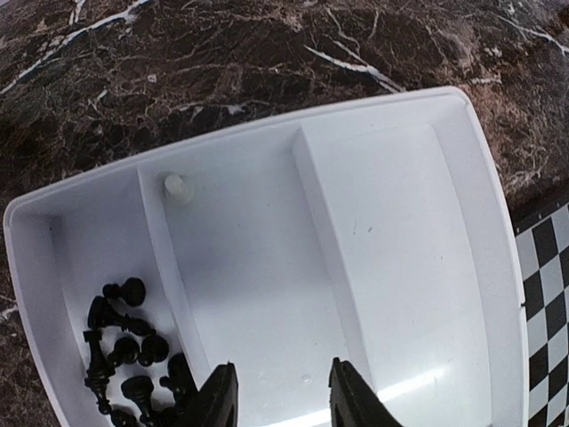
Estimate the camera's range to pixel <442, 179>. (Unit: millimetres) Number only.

178

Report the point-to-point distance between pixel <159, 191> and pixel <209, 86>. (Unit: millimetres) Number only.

75

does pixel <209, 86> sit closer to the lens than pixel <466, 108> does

nope

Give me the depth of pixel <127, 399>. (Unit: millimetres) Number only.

142

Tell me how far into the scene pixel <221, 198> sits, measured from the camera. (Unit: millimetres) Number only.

165

